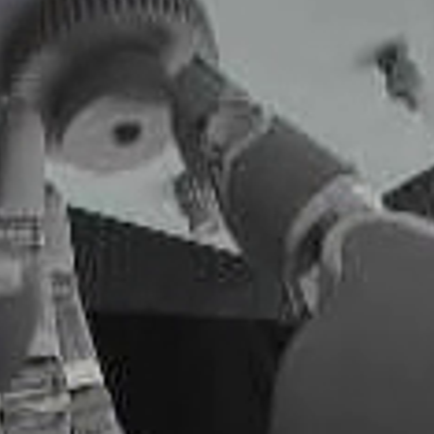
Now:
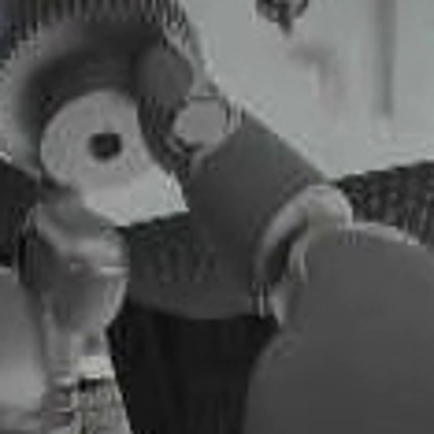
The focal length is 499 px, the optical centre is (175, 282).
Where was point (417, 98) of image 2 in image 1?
out of view
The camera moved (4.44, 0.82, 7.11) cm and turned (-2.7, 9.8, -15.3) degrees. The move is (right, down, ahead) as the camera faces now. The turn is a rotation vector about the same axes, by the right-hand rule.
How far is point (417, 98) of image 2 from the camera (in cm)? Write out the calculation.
Same point in image 1: out of view, so can't triangulate
Depth by eye: about 17.0 cm
